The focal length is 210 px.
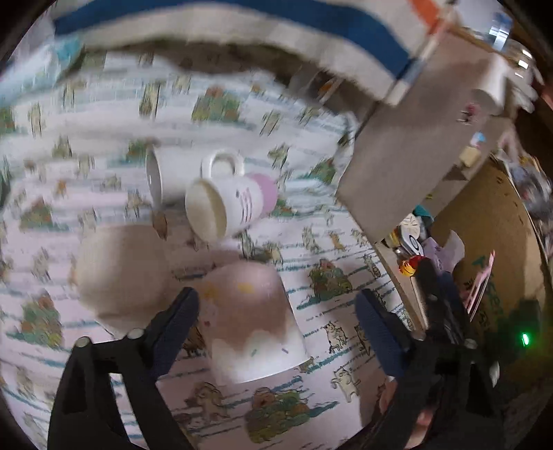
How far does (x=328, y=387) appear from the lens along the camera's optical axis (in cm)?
19.6

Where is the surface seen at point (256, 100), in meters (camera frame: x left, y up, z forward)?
(0.029, 0.200, 0.281)

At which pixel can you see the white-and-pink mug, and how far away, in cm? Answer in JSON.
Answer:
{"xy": [231, 201], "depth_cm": 21.6}

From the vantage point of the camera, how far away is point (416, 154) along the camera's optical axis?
0.996 feet

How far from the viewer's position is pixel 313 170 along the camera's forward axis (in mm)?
471

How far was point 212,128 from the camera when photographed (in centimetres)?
28.6

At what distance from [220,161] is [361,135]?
31.6cm

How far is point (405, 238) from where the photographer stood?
398 millimetres

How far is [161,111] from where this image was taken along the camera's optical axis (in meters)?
0.227

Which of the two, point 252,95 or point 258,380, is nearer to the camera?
point 258,380

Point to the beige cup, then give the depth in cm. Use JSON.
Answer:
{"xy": [121, 273], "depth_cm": 10.1}

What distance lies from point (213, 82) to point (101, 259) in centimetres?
26.8

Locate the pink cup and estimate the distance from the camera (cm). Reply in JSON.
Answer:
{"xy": [254, 320], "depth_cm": 13.8}

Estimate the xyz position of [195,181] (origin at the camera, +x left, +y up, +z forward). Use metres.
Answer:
(0.090, 0.056, 0.224)

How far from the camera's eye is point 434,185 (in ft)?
0.942

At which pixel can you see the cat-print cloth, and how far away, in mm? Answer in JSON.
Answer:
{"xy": [311, 222], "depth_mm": 355}

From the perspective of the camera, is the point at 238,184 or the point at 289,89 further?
the point at 289,89

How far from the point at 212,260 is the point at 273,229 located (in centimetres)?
11.2

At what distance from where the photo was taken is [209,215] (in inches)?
9.21

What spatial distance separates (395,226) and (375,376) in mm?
274

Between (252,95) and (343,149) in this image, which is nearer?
(252,95)
